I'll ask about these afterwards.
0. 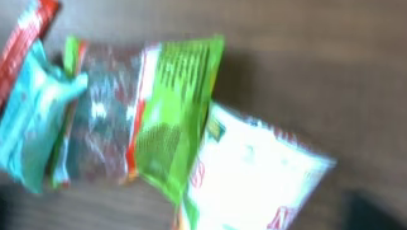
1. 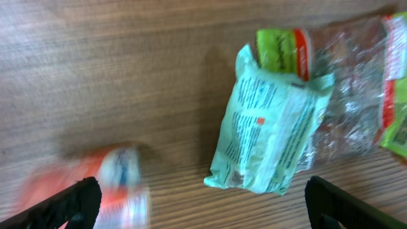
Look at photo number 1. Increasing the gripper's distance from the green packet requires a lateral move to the left.
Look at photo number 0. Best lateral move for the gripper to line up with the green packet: left.
